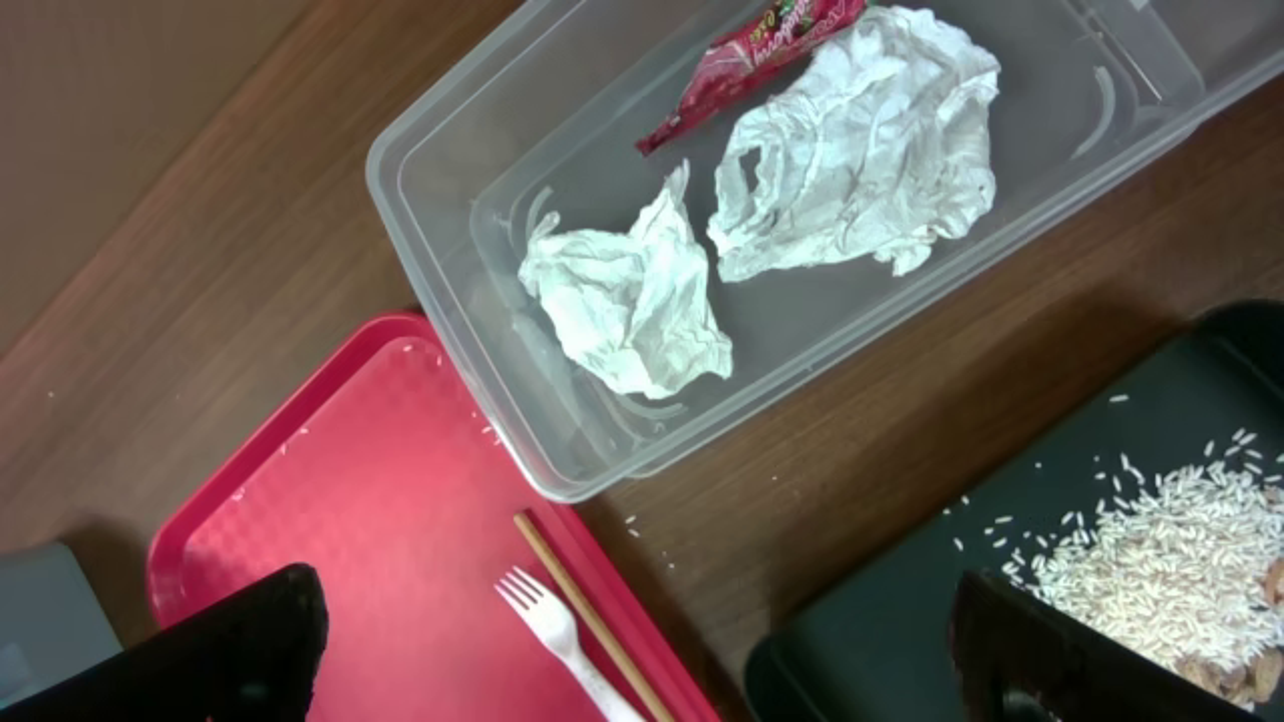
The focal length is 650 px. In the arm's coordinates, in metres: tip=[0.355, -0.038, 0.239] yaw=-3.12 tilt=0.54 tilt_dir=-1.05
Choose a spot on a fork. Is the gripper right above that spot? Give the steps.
Fork: pixel (536, 604)
Spot straight below the gripper: (775, 447)
Offset right in the image ≈ -0.132 m
Offset up in the image ≈ -0.092 m
Image right, in the arm's axes = (cos(yaw), sin(yaw)) = (cos(-3.12), sin(-3.12)) = (-1.000, -0.022)
Image up, in the arm's axes = (-sin(yaw), cos(yaw)) = (0.022, -1.000)
Move = offset right × image right + offset up × image up = -0.132 × (-1.000, -0.022) + (-0.092) × (0.022, -1.000) = (0.130, 0.095) m
Goal = tip + move = (0.355, -0.038) + (0.130, 0.095) = (0.485, 0.057) m
Distance to move = √(0.130² + 0.095²) = 0.161 m
Lined up (within 0.02 m)? 0.161 ≥ 0.02, so no
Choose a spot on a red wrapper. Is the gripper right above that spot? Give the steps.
Red wrapper: pixel (747, 57)
Spot straight below the gripper: (775, 447)
Offset right in the image ≈ -0.010 m
Offset up in the image ≈ 0.191 m
Image right, in the arm's axes = (cos(yaw), sin(yaw)) = (cos(-3.12), sin(-3.12)) = (-1.000, -0.022)
Image up, in the arm's axes = (-sin(yaw), cos(yaw)) = (0.022, -1.000)
Move = offset right × image right + offset up × image up = -0.010 × (-1.000, -0.022) + 0.191 × (0.022, -1.000) = (0.014, -0.191) m
Goal = tip + move = (0.355, -0.038) + (0.014, -0.191) = (0.369, -0.229) m
Distance to move = √(0.014² + (-0.191)²) = 0.192 m
Lined up (within 0.02 m)? 0.192 ≥ 0.02, so no
